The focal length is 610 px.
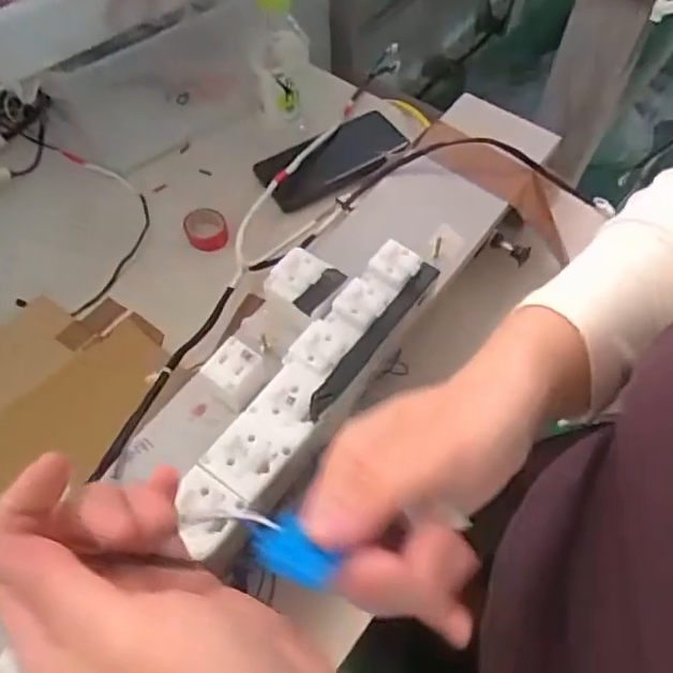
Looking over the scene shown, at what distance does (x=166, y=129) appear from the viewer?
26.52 inches

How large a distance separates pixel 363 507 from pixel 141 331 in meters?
0.409

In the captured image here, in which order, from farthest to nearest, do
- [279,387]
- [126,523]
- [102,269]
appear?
[102,269]
[279,387]
[126,523]

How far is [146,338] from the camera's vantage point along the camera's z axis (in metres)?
0.574

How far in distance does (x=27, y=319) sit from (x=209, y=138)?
0.937 feet

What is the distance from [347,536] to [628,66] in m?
1.141

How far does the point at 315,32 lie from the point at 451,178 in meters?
0.869

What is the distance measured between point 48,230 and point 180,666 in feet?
1.954

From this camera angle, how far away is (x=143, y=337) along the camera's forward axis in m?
0.574

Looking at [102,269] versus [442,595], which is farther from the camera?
[102,269]

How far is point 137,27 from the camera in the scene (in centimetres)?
58.3

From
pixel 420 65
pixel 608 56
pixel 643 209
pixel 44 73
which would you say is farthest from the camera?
pixel 420 65

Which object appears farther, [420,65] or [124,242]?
[420,65]

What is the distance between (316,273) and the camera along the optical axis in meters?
0.472

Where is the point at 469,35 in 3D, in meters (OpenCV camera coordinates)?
(0.558, -1.256, 2.557)

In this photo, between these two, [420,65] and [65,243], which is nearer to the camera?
[65,243]

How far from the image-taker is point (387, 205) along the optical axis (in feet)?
1.926

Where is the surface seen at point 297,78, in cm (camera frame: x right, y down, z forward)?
(-4.4, -29.1, 69.2)

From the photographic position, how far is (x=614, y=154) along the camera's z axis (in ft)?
7.100

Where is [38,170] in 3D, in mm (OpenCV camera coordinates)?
(-329, -183, 675)

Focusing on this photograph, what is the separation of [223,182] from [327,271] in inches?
11.21

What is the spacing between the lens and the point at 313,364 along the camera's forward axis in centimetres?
43.3

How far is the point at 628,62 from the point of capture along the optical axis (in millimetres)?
1074
